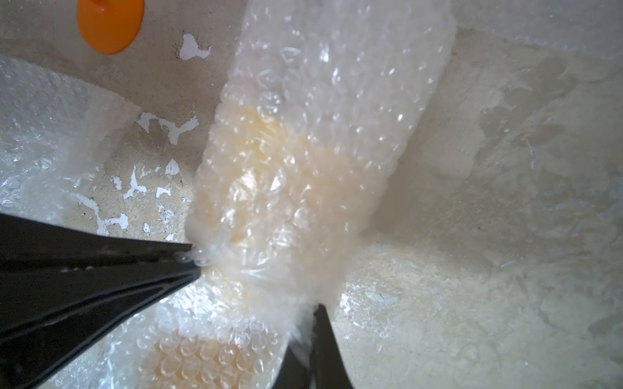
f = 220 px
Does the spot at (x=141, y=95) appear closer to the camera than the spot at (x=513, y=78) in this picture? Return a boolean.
false

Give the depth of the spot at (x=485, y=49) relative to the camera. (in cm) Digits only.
14.4

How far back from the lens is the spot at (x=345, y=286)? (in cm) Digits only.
16.9

